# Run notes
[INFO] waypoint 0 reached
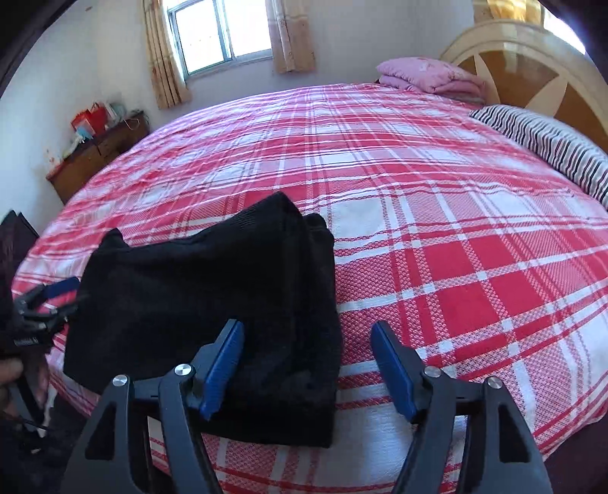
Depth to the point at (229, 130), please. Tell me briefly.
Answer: The point at (229, 130) is at a depth of 562 millimetres.
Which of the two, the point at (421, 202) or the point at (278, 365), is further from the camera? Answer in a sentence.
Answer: As for the point at (421, 202) and the point at (278, 365), the farther away is the point at (421, 202).
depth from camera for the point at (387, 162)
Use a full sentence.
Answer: The distance between the camera and the point at (387, 162) comes out to 276 millimetres.
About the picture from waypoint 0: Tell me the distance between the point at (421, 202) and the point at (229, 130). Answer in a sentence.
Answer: The vector from the point at (421, 202) to the point at (229, 130) has a length of 586 millimetres.
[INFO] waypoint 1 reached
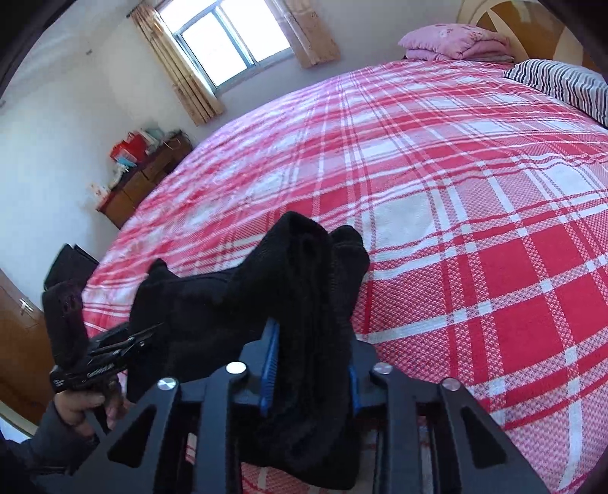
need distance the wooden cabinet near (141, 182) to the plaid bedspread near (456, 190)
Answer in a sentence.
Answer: The estimated distance from the plaid bedspread near (456, 190) to the wooden cabinet near (141, 182) is 2360 millimetres.
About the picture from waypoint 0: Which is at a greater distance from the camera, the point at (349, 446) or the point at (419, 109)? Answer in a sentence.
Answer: Depth comparison of the point at (349, 446) and the point at (419, 109): the farther is the point at (419, 109).
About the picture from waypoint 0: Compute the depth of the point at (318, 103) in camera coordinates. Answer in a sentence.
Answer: The point at (318, 103) has a depth from the camera of 668 millimetres.
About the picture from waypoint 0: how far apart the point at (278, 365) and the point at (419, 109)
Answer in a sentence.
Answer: In the real scene, the point at (278, 365) and the point at (419, 109) are separated by 763 millimetres, point to point.
